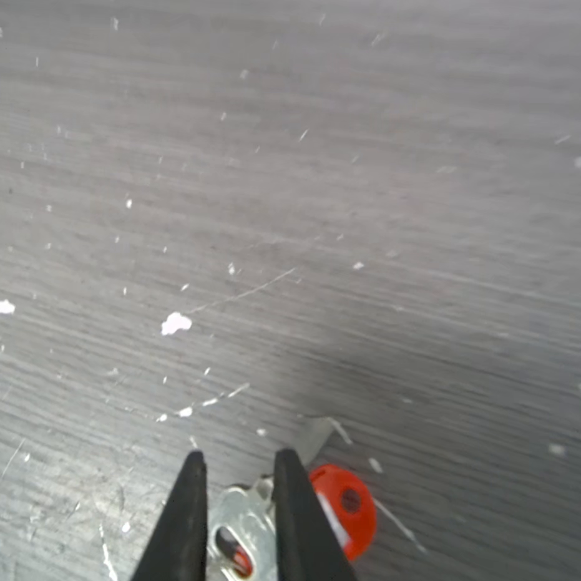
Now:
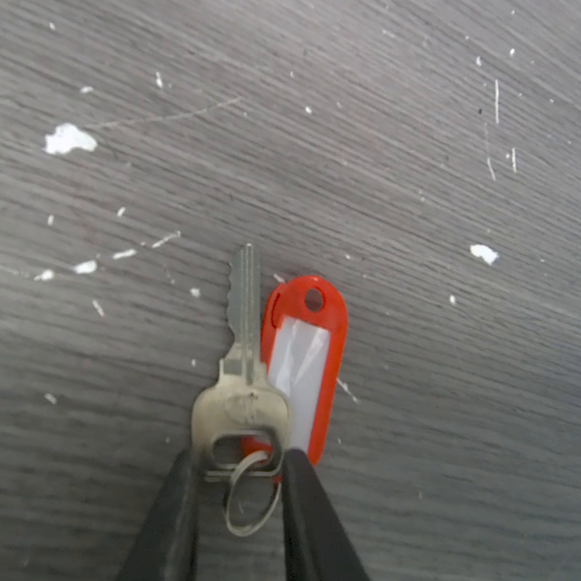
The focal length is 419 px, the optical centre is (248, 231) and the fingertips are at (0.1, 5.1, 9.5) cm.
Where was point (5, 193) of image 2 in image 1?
[141, 363]
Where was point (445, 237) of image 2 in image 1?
[537, 374]
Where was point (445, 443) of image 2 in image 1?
out of view
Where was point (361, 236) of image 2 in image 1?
[420, 379]
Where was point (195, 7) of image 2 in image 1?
[257, 206]
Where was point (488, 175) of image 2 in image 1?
out of view
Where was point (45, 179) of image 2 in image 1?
[162, 352]
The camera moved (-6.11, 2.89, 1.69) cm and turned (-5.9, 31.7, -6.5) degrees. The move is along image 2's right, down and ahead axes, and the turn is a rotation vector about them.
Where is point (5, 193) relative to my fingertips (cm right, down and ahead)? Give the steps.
In image 1: (141, 363)
Lens distortion: small
Corrected for the turn = (141, 363) rotated by (5.9, -31.7, 6.5) degrees = (-196, 324)
Shift in x = -196 - 5 = -201 px
Pixels from centre = -196 - 248 = -444 px
Depth = (focal length * move right - pixels from centre * move ahead) / shift = (419 * (-6.11) - (-444) * 1.69) / (-201) = (-2560.09 - (-750.36)) / (-201) = -1809.73 / (-201) = 9.0 cm
Right of the camera = (x - centre x) * depth / focal length = (5 - 248) * 9.0 / 419 = -5.2 cm
Down from the camera = (y - centre y) * depth / focal length = (193 - 231) * 9.0 / 419 = -0.8 cm
Offset = (right, down, depth) - fingertips = (-5.2, -0.8, 9.0) - (0.1, 5.1, 9.5) = (-5.3, -5.9, -0.5) cm
If I closed now, would that point be between the fingertips? no
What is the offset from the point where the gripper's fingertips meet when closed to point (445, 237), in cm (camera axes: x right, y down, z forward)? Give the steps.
In image 1: (537, 374)
Lens distortion: small
Corrected for the turn = (537, 374) rotated by (5.9, -31.7, 6.5) degrees = (254, 321)
Shift in x = 254 - 445 = -191 px
Pixels from centre = 254 - 248 = 6 px
Depth = (focal length * move right - pixels from centre * move ahead) / shift = (419 * (-6.11) - 6 * 1.69) / (-191) = (-2560.09 - 10.14) / (-191) = -2570.23 / (-191) = 13.5 cm
Right of the camera = (x - centre x) * depth / focal length = (445 - 248) * 13.5 / 419 = 6.3 cm
Down from the camera = (y - centre y) * depth / focal length = (237 - 231) * 13.5 / 419 = 0.2 cm
Offset = (right, down, depth) - fingertips = (6.3, 0.2, 13.5) - (0.1, 5.1, 9.5) = (6.2, -4.9, 4.0) cm
If I closed now, would that point be between the fingertips? no
